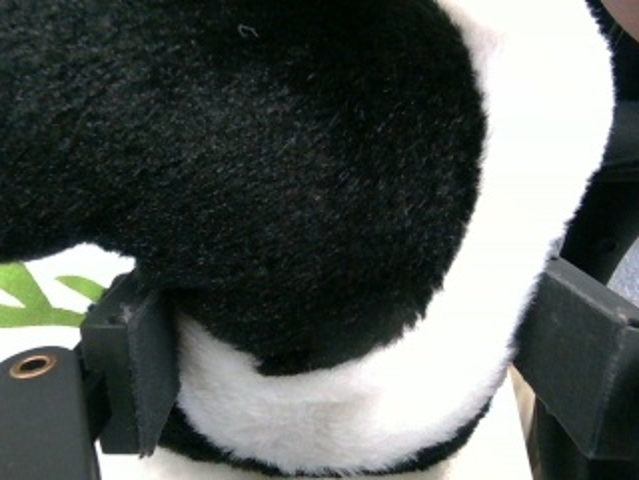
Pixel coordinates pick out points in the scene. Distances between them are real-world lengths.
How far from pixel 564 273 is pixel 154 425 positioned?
8.2 centimetres

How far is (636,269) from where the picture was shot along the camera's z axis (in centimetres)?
122.9

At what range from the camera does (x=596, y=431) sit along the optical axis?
0.069m

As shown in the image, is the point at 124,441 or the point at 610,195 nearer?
the point at 124,441

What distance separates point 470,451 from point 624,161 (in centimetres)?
27.5

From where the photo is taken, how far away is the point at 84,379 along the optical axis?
0.228ft

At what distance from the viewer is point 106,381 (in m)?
0.072

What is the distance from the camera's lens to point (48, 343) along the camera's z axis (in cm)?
24.9

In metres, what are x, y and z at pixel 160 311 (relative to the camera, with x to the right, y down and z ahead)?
(-0.030, 0.013, 0.081)

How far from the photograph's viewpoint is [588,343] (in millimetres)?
70

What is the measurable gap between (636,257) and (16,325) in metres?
1.479

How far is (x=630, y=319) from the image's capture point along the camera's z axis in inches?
2.55

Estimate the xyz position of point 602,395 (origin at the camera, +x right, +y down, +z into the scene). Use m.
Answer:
(0.043, 0.024, 0.067)

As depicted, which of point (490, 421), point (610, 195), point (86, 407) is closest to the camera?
point (86, 407)

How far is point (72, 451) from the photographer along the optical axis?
0.171 feet

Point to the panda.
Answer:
[286, 181]

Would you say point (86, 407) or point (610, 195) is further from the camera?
point (610, 195)
